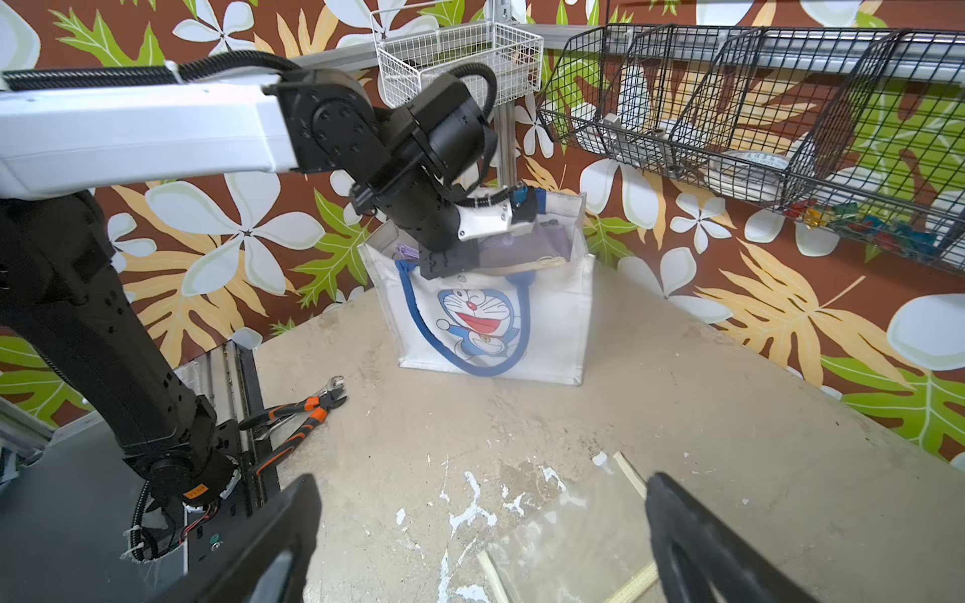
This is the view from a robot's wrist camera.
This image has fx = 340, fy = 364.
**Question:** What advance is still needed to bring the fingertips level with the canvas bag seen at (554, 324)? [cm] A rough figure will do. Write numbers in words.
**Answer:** thirty-five centimetres

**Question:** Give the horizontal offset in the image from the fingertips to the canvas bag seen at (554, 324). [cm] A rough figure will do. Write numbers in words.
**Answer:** right by ten centimetres

